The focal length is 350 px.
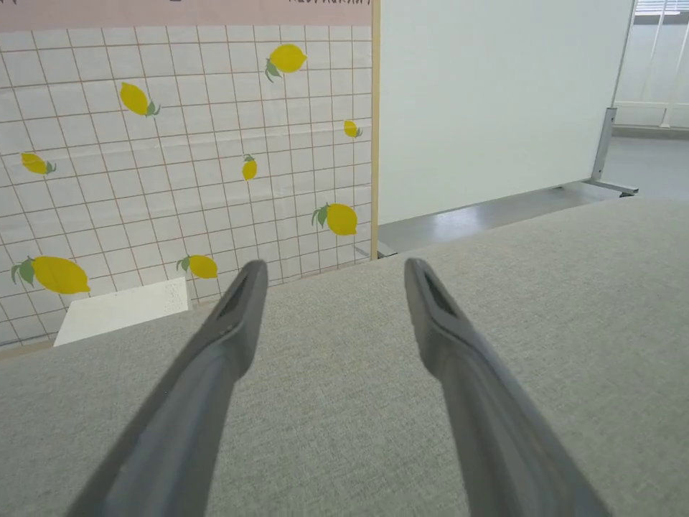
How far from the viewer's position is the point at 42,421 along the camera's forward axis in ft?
0.565

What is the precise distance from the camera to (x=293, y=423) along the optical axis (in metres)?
0.169

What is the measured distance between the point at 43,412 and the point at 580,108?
66.97 inches

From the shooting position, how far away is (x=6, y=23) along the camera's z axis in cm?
44.7

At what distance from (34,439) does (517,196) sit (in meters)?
1.517

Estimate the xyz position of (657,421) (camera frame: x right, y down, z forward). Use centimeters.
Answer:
(14.5, 7.6, 16.6)

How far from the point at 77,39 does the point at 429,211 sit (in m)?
1.027

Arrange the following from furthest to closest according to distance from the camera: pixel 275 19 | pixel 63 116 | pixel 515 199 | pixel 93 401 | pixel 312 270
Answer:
1. pixel 515 199
2. pixel 312 270
3. pixel 275 19
4. pixel 63 116
5. pixel 93 401

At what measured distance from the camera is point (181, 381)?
0.221 ft

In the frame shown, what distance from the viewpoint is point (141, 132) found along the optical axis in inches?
23.13

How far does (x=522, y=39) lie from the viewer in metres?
1.090

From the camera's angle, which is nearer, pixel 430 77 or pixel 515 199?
pixel 430 77

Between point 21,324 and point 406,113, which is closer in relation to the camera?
point 21,324

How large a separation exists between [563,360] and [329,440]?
0.139 metres

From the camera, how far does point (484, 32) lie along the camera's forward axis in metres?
1.020

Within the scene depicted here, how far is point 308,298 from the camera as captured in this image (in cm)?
27.5

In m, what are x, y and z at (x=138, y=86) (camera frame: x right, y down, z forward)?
(-0.352, -0.294, 0.557)

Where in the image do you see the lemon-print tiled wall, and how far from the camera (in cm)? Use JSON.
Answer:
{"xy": [79, 180], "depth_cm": 57.5}
